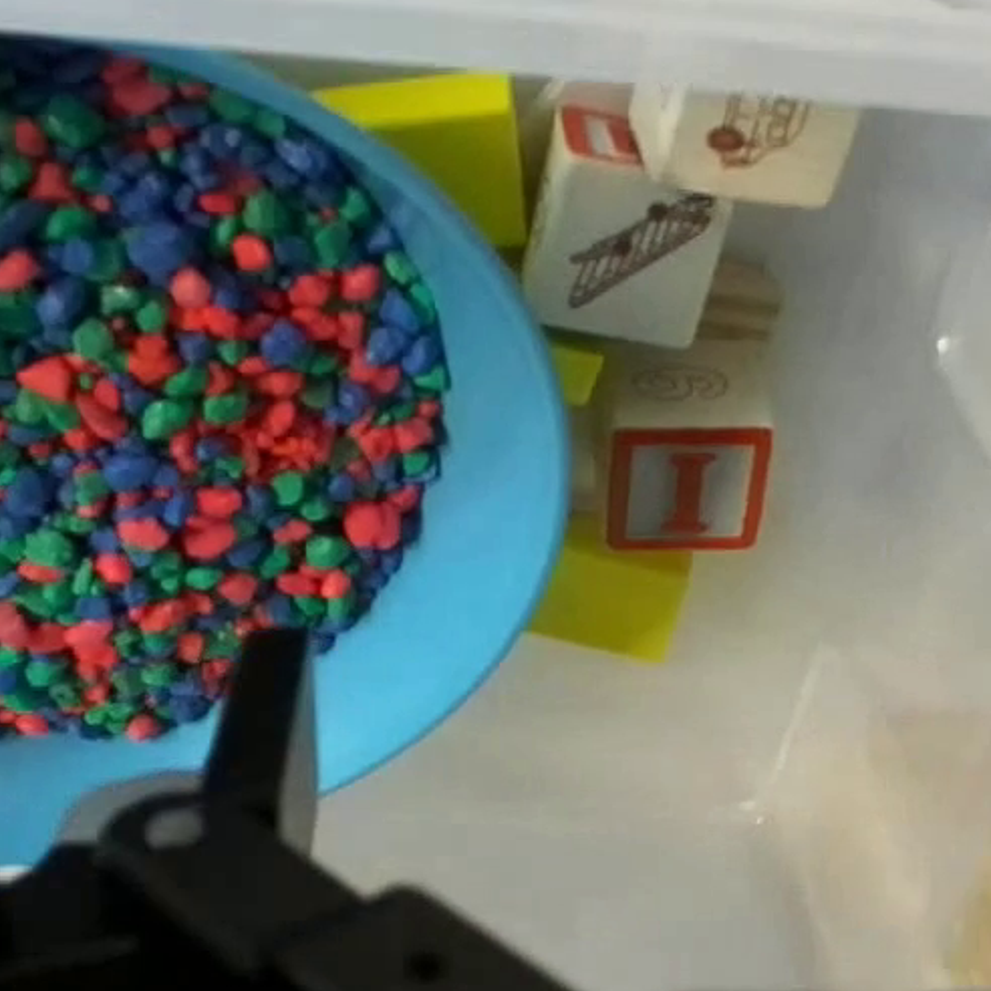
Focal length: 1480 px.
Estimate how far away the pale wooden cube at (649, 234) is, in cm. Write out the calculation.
Actual size ≈ 3.2 cm
Opposite edges: (537, 210), (720, 250)
Apparent size = √((720 - 537)² + (250 - 210)²) = 187 px
Distance from the camera = focal length · actual size / apparent size = 1480 · 3.2 / 187 = 25.3 cm
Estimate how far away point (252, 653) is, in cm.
14.7
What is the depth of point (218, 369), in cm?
23.7
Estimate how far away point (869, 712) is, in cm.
36.5
